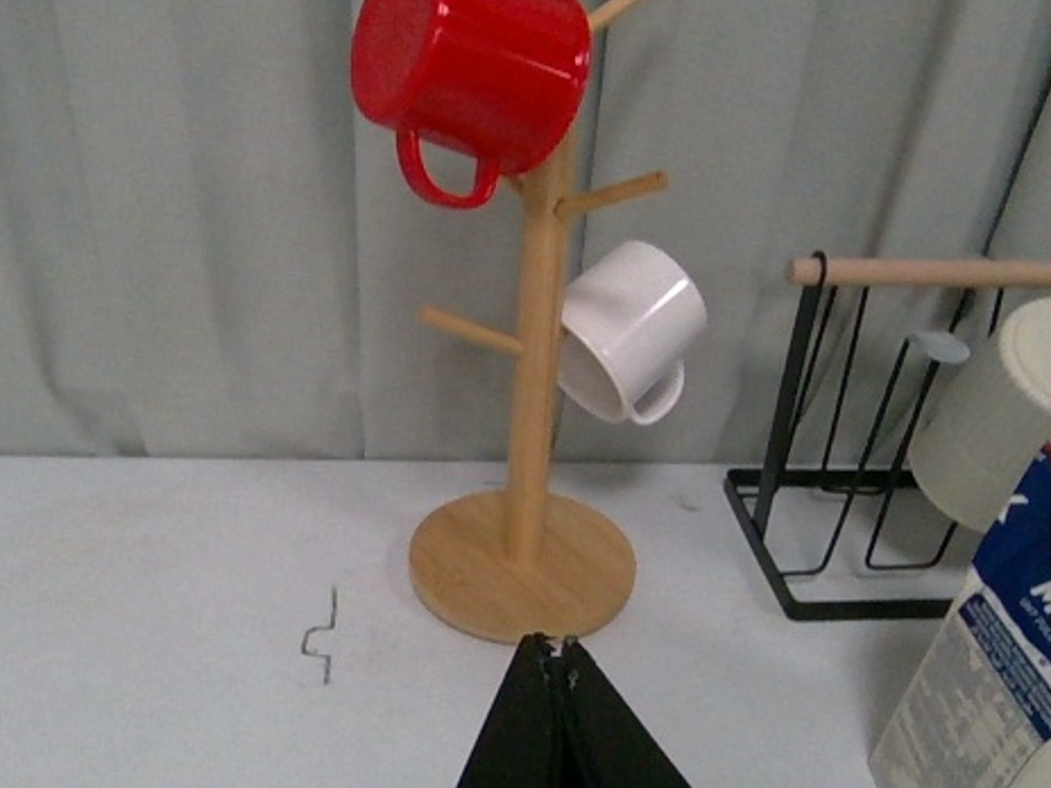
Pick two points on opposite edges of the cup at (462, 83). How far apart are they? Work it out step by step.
Real span: about 9.0 cm
Edges: (351, 45), (572, 121)
Span in the image = sqrt((572 - 351)^2 + (121 - 45)^2) = 234 px
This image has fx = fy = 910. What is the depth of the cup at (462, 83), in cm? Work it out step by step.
Distance from the camera = focal length * real span / span in the image = 910 * 9.0 / 234 = 35.0 cm
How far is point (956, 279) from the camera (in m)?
0.44
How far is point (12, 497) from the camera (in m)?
0.56
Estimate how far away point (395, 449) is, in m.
0.59
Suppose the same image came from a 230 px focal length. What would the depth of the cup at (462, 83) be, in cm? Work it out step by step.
Distance from the camera = focal length * real span / span in the image = 230 * 9.0 / 234 = 8.8 cm
